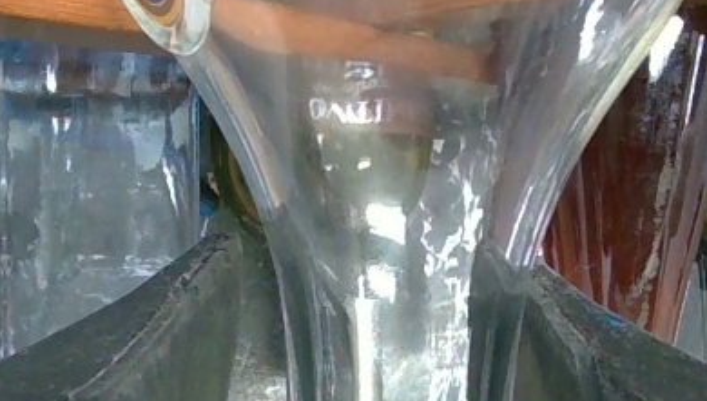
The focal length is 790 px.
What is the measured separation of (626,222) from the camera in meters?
0.198

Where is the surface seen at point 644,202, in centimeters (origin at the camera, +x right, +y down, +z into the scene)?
(7.4, 0.0, 19.7)

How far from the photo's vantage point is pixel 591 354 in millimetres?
90

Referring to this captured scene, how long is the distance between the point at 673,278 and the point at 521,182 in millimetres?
114

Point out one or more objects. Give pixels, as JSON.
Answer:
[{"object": "clear corked wine bottle", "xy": [399, 86]}]

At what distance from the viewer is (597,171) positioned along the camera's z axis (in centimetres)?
19.8

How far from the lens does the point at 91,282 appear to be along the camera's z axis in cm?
17.0

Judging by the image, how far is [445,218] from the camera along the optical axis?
10.9 cm

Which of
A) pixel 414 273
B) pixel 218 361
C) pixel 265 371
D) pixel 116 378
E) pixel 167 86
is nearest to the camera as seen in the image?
pixel 116 378

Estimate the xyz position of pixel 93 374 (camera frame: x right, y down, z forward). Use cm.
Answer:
(-2.7, 1.8, 8.5)

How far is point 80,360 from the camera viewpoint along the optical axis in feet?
0.295

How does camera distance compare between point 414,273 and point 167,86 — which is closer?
point 414,273

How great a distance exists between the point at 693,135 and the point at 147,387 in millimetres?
156

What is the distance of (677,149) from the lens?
0.195 metres

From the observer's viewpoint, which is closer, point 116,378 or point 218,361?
point 116,378

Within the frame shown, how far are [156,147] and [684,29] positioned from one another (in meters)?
0.130

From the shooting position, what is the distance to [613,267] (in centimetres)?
20.1

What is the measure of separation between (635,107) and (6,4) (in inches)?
5.71
